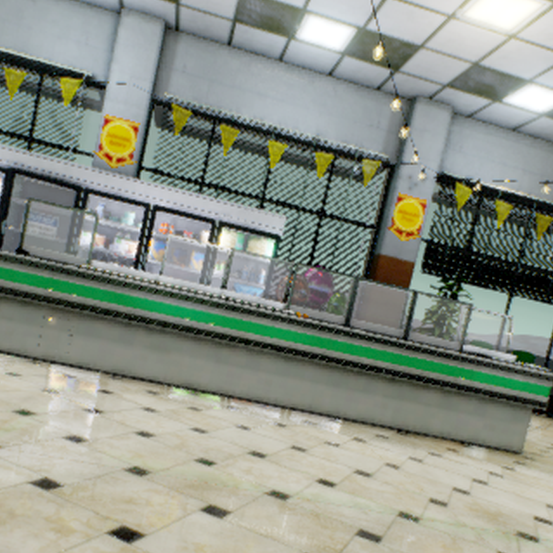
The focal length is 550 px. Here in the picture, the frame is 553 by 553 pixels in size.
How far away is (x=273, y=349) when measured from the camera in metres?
4.61

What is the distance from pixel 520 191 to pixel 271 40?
5332mm

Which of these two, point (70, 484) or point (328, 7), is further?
point (328, 7)

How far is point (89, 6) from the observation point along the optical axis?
31.4ft

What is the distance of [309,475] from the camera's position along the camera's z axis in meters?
2.77

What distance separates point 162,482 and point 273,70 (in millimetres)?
9044

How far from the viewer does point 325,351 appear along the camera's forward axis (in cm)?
472

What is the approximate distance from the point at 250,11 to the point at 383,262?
450 cm

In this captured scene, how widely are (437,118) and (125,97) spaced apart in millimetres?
5361

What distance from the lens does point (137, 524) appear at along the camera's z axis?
172 cm

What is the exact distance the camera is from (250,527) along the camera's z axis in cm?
191

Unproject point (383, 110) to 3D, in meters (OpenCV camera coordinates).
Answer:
(1.87, -2.86, 10.47)

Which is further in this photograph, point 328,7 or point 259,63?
point 259,63

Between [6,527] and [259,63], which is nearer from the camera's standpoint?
[6,527]

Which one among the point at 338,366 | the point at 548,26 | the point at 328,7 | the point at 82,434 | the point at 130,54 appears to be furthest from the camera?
the point at 130,54

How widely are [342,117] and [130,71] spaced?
3.66 metres

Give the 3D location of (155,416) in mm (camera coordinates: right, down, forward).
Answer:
(-755, 878, 3311)

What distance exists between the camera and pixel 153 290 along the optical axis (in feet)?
14.6

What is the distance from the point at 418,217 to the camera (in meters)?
10.3

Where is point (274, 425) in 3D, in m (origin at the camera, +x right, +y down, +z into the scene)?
(-0.02, 1.08, 3.88)

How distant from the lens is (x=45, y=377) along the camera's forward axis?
3.77 m

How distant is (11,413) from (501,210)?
9731 mm

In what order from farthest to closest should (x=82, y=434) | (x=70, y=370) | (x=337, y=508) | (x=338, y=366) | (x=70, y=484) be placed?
(x=338, y=366)
(x=70, y=370)
(x=82, y=434)
(x=337, y=508)
(x=70, y=484)
